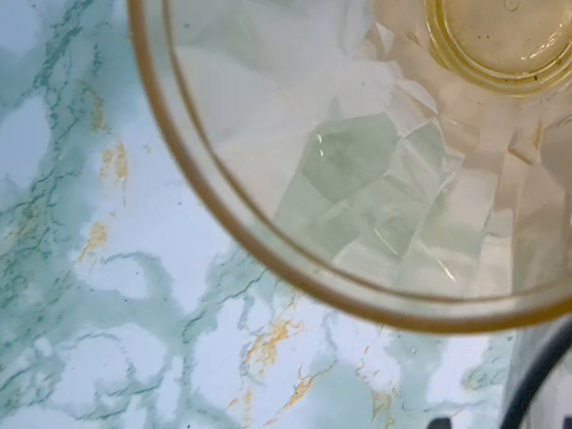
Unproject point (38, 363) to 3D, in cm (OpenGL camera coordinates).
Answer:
(-9.8, -5.7, -32.1)

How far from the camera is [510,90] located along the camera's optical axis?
193 mm

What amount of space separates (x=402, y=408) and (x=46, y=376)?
6.24 inches

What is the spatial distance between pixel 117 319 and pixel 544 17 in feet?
0.704

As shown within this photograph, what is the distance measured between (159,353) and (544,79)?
7.76 inches

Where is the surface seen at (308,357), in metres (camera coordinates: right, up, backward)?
(0.013, -0.054, -0.268)

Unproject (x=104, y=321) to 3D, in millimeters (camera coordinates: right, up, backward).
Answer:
(-69, -40, -301)

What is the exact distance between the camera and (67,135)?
279 millimetres

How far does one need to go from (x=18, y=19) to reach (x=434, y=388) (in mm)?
215

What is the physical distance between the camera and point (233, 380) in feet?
0.937

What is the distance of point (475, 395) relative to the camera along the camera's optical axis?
24.4 centimetres

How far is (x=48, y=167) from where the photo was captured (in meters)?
0.287

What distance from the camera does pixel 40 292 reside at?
1.012ft

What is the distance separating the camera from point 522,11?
18.4 cm

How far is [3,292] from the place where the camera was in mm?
315

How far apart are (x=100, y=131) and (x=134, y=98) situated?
2.1cm

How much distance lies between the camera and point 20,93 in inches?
11.09
